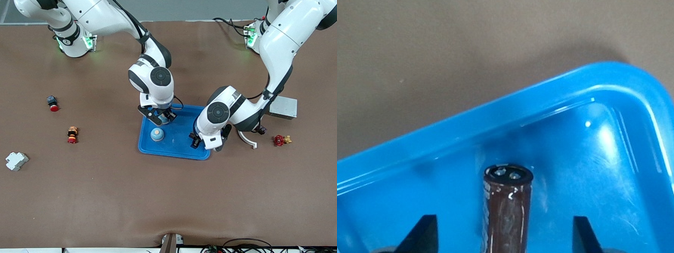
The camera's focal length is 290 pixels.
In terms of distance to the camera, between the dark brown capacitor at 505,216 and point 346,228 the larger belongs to point 346,228.
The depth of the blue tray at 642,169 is 7 inches.
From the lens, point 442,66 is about 7 inches away.
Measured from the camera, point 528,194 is 7 inches away.
